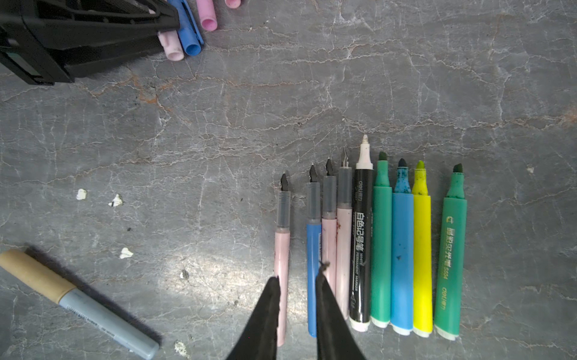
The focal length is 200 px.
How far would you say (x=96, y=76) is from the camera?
0.175 meters

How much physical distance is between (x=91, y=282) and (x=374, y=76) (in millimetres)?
283

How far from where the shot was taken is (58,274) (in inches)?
6.49

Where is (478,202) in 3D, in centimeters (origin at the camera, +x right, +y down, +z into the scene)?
(15.1, 2.3, 16.8)

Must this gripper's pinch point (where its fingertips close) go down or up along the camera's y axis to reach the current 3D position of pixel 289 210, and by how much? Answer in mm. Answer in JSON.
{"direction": "up", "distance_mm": 22}

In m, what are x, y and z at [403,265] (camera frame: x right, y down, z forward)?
(0.079, 0.065, 0.151)

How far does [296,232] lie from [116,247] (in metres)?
0.147

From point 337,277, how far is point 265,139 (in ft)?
0.387

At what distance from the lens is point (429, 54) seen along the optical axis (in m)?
0.177

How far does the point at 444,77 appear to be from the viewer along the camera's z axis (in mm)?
175

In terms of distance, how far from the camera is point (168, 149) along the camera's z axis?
17.1cm

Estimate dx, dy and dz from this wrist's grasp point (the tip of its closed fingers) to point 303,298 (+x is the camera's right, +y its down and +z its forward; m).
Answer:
(0.004, -0.005, -0.017)

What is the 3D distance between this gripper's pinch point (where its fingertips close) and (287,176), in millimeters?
90

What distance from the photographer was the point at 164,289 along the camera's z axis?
16.4 cm

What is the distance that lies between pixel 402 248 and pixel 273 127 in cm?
13.4

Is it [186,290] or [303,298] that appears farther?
[186,290]

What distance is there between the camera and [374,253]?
0.506 ft

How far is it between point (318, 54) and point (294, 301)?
0.194 m

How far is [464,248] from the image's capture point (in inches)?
6.03

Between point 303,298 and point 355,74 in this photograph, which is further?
point 355,74

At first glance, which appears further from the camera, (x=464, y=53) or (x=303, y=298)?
(x=464, y=53)

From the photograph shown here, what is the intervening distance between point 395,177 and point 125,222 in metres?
0.225

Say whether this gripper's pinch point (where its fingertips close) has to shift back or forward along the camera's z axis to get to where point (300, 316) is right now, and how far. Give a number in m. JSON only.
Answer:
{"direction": "forward", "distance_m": 0.068}

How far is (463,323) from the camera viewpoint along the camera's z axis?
0.162 metres

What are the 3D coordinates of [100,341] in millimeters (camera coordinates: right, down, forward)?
(-155, 126, 162)
